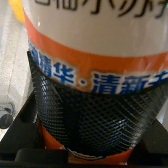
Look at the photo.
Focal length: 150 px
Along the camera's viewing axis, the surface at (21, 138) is 7.7 cm out.
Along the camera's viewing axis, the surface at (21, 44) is 47.3 cm out.
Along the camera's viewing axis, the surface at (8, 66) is 48.2 cm out.
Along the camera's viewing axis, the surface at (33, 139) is 7.7 cm out.
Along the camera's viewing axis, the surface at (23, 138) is 7.7 cm out.
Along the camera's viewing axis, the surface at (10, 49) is 47.7 cm out.
